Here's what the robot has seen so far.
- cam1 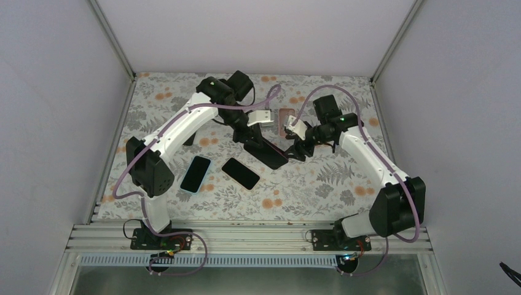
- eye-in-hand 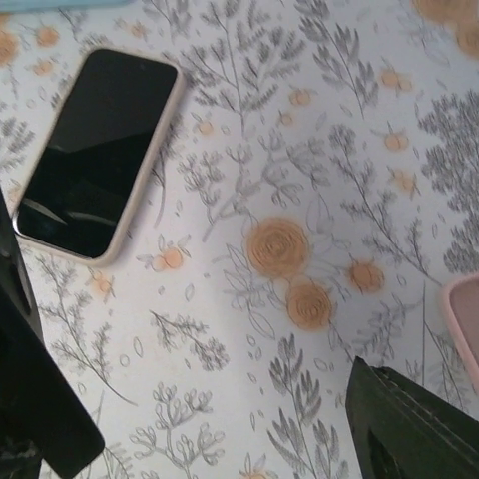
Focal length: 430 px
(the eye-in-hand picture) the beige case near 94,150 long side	14.8 cm.
